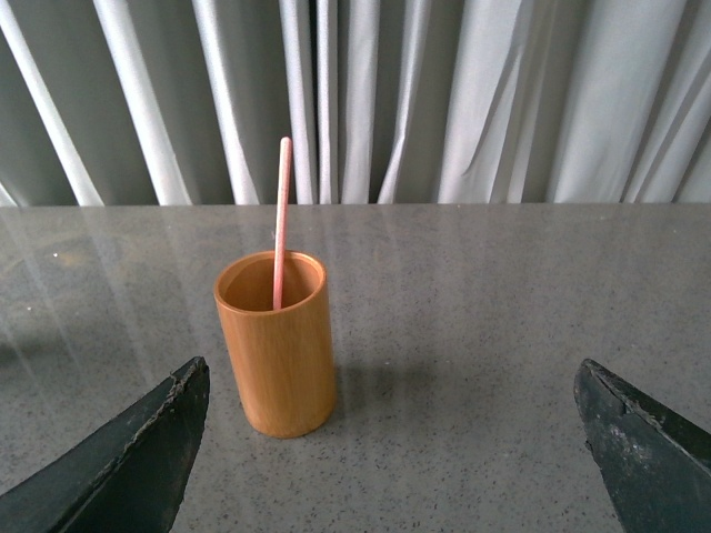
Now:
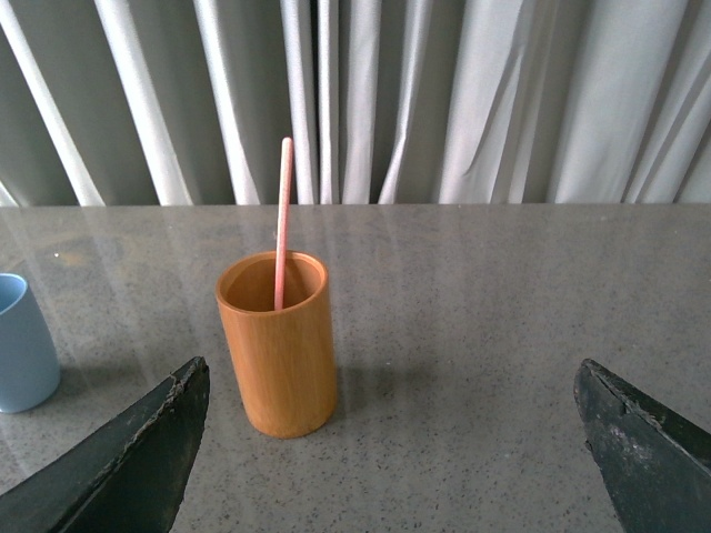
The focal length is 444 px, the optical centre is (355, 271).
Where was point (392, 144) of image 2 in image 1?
[391, 144]
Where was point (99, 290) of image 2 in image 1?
[98, 290]
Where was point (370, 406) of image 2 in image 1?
[369, 406]
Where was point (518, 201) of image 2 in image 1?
[517, 201]
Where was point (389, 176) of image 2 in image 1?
[388, 175]
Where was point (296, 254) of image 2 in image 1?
[294, 254]
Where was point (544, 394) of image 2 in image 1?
[543, 394]
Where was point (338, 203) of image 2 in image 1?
[337, 203]
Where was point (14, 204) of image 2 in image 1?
[14, 205]
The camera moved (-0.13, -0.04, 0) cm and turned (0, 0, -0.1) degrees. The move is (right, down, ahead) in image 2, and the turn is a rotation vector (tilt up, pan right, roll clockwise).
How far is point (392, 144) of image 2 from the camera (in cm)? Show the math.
Same point in image 1: (391, 144)
Lens distortion: small
Corrected for the turn = (391, 144) rotated by (0, 0, 0.1) degrees = (391, 144)
Parallax in x = 391 − 392 = -1 px, too small to triangulate
Estimated depth ≈ 66.4 cm
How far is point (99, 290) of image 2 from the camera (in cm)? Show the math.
Same point in image 1: (98, 290)
Lens distortion: small
Corrected for the turn = (98, 290) rotated by (0, 0, 0.1) degrees = (98, 290)
Parallax in x = 98 − 99 = -1 px, too small to triangulate
Estimated depth ≈ 53.0 cm
